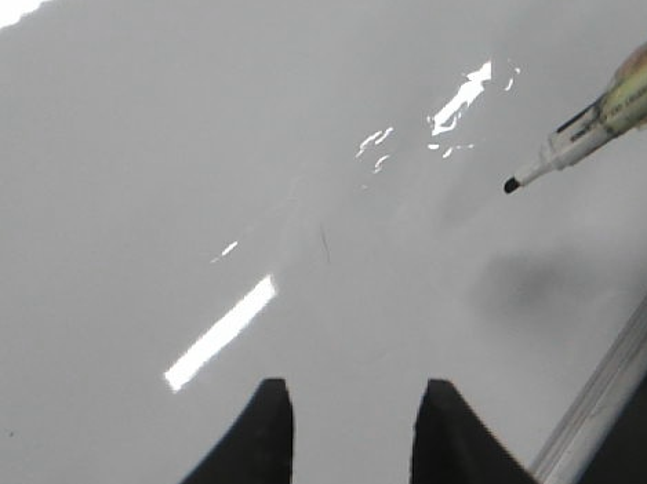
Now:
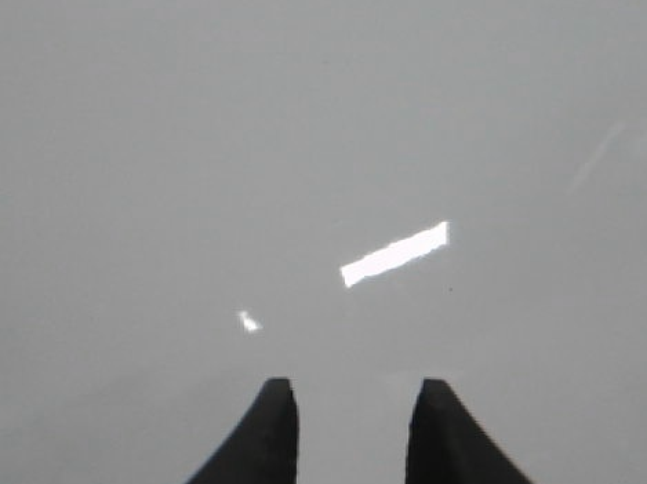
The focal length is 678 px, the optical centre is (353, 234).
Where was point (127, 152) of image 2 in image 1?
out of view
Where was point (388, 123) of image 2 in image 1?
out of view
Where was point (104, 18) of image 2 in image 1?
out of view
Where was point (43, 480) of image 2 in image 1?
out of view
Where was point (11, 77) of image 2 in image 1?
out of view
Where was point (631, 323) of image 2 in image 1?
[201, 389]
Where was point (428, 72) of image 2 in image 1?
out of view
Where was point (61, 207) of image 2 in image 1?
out of view
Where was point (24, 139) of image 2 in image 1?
out of view
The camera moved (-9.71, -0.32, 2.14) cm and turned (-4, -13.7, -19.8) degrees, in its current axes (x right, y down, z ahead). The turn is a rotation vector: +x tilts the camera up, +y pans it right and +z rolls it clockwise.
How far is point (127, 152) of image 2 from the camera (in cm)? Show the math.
In image 1: out of view, so can't triangulate
Depth ~ 18.6 cm
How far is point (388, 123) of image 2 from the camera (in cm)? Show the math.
In image 1: out of view, so can't triangulate
Depth ~ 20.3 cm
